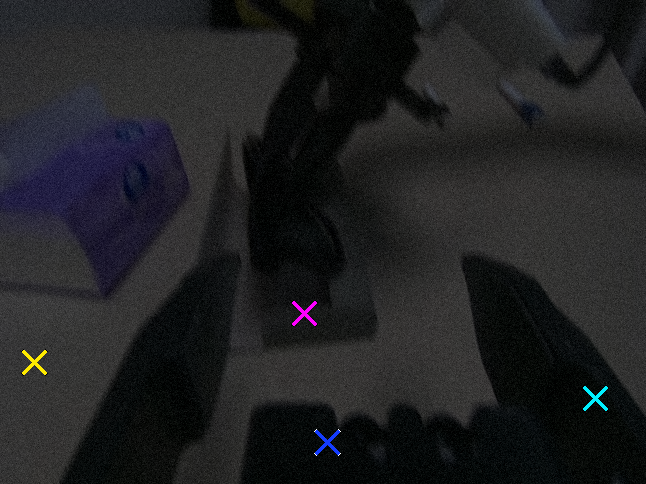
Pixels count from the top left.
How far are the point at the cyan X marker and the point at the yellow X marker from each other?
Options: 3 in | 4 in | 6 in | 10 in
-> 10 in
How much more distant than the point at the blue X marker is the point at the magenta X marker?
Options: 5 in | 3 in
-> 5 in
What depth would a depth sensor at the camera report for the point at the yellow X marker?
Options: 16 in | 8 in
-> 8 in
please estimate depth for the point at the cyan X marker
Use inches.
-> 3 in
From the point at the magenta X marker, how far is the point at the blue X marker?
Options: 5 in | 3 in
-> 5 in
